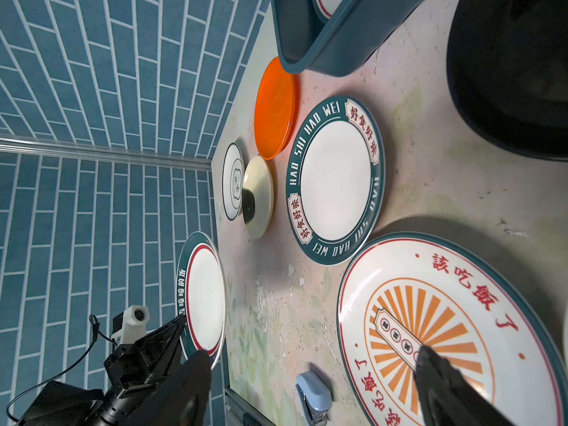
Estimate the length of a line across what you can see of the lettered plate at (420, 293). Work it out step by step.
Physical size ≈ 17.5 cm
Edges: (338, 329), (545, 329)
Size in pixels = 545 − 338 = 207 px
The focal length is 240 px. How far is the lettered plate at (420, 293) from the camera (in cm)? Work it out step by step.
Distance from the camera = focal length × physical size / size in pixels = 240 × 17.5 / 207 = 20.3 cm
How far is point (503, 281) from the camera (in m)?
0.142
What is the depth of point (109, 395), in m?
0.330
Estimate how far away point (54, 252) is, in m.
0.645
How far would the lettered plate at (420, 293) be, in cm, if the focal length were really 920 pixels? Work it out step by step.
Distance from the camera = focal length × physical size / size in pixels = 920 × 17.5 / 207 = 77.8 cm
